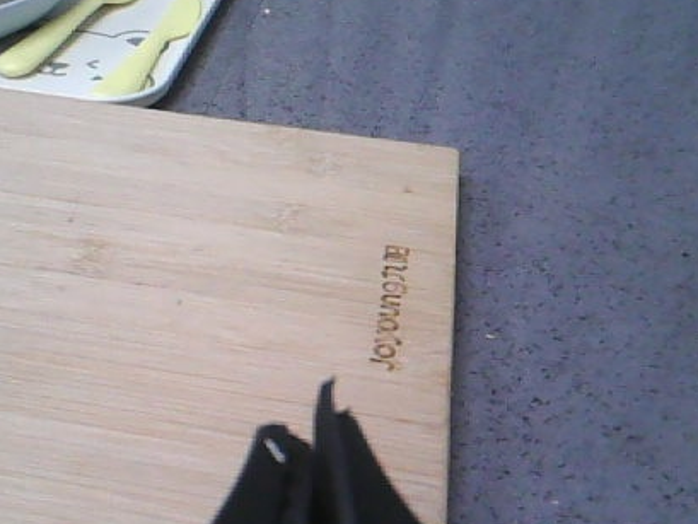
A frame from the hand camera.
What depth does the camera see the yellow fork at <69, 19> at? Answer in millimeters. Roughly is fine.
Roughly 499 mm
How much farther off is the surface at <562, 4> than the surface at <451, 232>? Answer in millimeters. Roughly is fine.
Roughly 256 mm
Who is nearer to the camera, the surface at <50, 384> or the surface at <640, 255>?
The surface at <50, 384>
